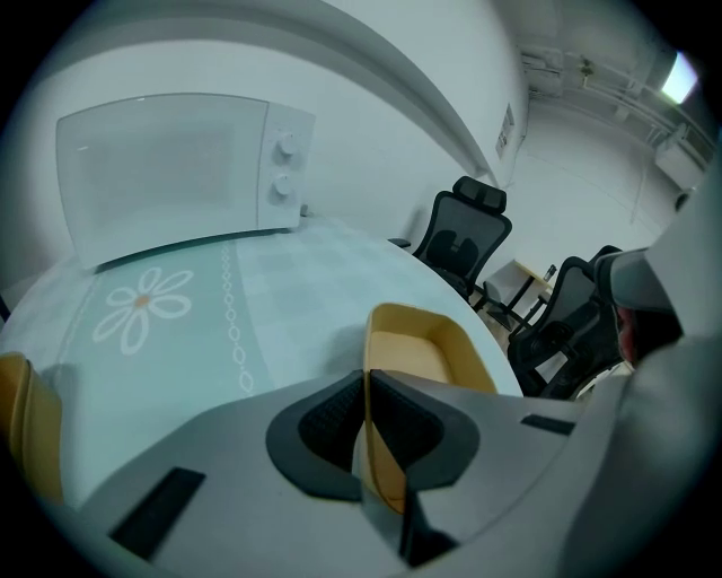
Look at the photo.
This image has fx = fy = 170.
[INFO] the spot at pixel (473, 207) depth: 37 in
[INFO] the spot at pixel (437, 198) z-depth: 41 in
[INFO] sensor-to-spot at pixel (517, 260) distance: 76 in
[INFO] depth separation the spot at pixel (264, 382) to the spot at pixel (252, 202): 6 in
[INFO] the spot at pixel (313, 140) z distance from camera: 21 in
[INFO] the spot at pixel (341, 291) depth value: 10 in
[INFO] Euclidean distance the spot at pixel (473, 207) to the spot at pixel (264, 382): 51 in
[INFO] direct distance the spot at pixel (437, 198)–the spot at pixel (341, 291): 45 in
